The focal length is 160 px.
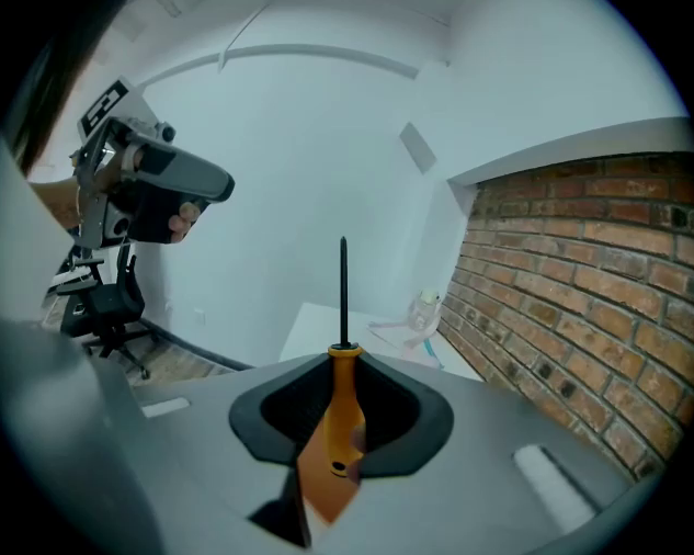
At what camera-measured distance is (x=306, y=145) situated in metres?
0.67

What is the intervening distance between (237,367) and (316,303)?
31.67 inches

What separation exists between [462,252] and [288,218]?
0.84 m

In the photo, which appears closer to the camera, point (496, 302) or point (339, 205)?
point (496, 302)

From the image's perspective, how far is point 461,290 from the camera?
0.63 m

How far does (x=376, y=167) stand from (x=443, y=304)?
746mm

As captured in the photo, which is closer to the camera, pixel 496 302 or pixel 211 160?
pixel 496 302

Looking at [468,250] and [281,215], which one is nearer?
[468,250]

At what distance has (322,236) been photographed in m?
0.79

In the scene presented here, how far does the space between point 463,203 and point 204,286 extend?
1.47 m

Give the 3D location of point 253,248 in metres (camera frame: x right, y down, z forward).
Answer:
(-0.484, -0.150, 0.786)

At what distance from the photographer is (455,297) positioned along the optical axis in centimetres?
65.1

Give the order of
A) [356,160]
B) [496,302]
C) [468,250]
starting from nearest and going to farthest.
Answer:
[496,302] < [468,250] < [356,160]

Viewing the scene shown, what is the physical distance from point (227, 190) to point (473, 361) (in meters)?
0.75

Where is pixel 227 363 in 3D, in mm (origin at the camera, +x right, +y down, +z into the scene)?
(-860, 624, 964)

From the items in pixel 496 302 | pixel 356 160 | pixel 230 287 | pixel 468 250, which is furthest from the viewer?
pixel 230 287

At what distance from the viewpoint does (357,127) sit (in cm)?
66.2

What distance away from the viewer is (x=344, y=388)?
9.9 centimetres

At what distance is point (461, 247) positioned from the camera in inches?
26.54

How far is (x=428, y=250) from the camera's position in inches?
27.17

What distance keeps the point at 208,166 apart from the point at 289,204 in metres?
0.74

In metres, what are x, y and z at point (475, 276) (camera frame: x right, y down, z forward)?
(0.511, 0.000, 0.562)

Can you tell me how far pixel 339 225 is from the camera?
2.569 ft
